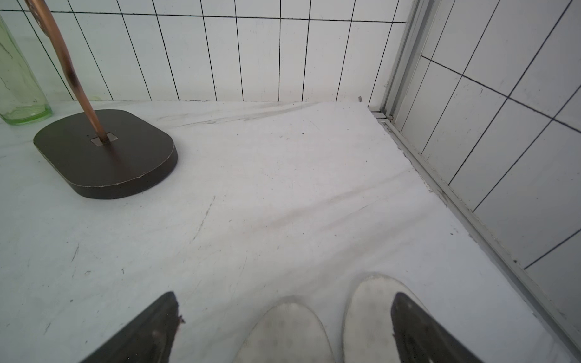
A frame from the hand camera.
**quick check: the spot at pixel (408, 81) or the spot at pixel (220, 206) closer to cam?**
spot at pixel (220, 206)

**What's the z-distance of the tabletop at (285, 191) from the camera? Report lengths in cm.**
26.2

**Guess how far the spot at pixel (394, 243) is from the lens. Report lengths in cm.**
21.4

**Compute the depth of the spot at pixel (165, 207) in camera coordinates. Report lengths in cm.**
23.4

**Range to the spot at pixel (242, 358)? Report lengths in cm.**
14.0

**need distance the spot at pixel (408, 81) to the tabletop at (285, 191)
Report lengths in cm.**
36.2

**Distance of the spot at pixel (510, 26) from the lens? Report lengths in cm.**
26.0

**For the log: distance between the spot at pixel (394, 243) and the spot at pixel (220, 206)? Report lengths in cm.**
18.7

